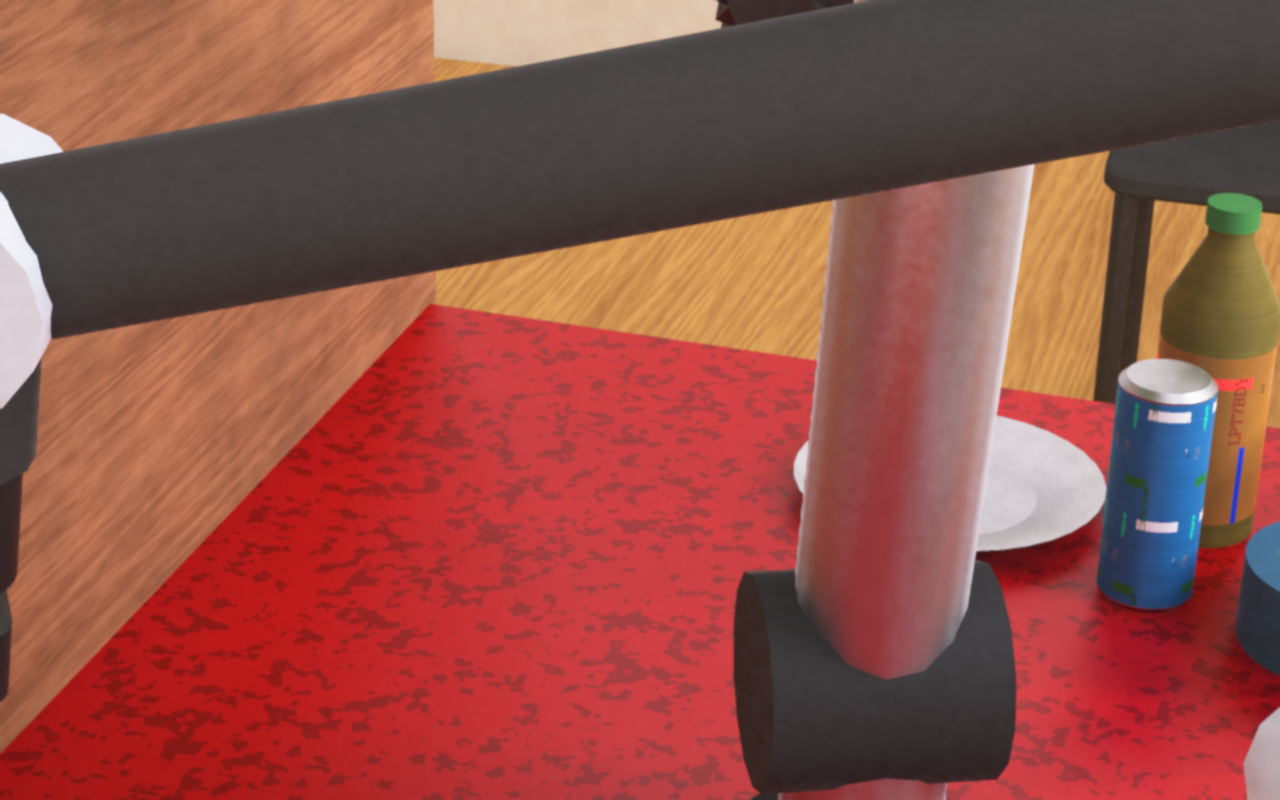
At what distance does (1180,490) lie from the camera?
1490mm

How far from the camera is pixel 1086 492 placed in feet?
5.335

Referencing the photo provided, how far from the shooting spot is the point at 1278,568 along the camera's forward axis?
58.11 inches

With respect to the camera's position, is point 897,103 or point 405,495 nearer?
point 897,103

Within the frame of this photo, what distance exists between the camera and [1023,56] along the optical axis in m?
0.858

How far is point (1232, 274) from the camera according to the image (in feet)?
5.040

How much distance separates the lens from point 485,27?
4.979 m

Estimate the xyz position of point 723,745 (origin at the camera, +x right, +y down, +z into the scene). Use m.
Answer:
(0.042, 0.175, 1.395)

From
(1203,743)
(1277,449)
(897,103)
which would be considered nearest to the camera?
(897,103)

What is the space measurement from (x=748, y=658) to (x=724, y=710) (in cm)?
21.2

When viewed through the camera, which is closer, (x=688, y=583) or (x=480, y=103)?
(x=480, y=103)

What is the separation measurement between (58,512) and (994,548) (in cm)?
52.0

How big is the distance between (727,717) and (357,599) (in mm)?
231

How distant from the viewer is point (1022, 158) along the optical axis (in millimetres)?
879

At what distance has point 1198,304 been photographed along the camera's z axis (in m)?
1.542

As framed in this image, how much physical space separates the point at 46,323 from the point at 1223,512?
0.868 meters

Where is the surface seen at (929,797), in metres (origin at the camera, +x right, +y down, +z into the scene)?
(0.127, 0.175, 1.216)
